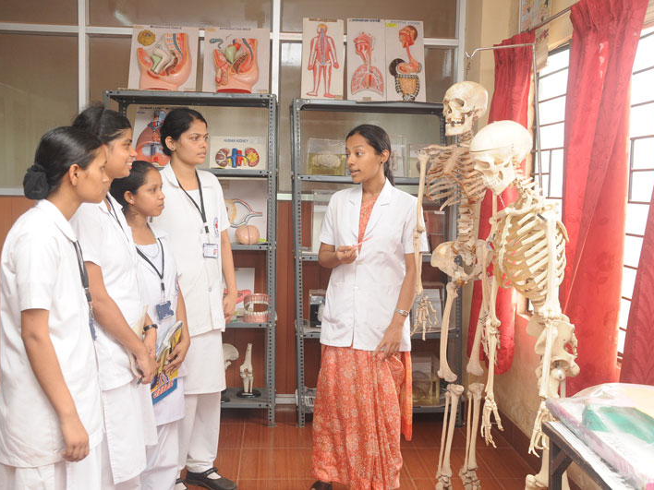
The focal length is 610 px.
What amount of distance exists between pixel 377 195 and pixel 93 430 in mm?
1573

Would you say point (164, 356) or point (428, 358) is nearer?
point (164, 356)

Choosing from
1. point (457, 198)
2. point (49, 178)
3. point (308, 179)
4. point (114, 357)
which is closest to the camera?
point (49, 178)

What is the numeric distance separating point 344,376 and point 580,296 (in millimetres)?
1031

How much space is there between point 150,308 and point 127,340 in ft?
1.20

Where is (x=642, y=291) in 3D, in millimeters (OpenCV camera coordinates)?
(1027, 150, 1996)

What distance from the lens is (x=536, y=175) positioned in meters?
3.48

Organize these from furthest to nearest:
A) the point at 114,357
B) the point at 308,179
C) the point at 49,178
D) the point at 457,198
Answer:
1. the point at 308,179
2. the point at 457,198
3. the point at 114,357
4. the point at 49,178

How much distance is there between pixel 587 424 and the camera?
1.41 meters

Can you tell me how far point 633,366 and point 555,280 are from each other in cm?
45

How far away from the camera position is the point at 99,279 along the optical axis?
6.53 ft

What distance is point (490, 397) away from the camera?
2.12 metres

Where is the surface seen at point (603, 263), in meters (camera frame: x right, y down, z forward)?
(1.04, 0.07, 2.31)

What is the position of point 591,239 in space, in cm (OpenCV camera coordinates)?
(102, -2, 236)

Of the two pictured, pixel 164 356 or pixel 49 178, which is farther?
pixel 164 356

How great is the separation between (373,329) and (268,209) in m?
1.40

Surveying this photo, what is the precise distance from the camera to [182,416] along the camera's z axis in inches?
103

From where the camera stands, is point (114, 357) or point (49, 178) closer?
point (49, 178)

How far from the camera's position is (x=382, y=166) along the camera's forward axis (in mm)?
2774

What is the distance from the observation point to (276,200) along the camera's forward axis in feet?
13.5

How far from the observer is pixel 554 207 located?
191cm

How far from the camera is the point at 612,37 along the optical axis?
7.52ft

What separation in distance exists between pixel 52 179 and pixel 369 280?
4.69 ft
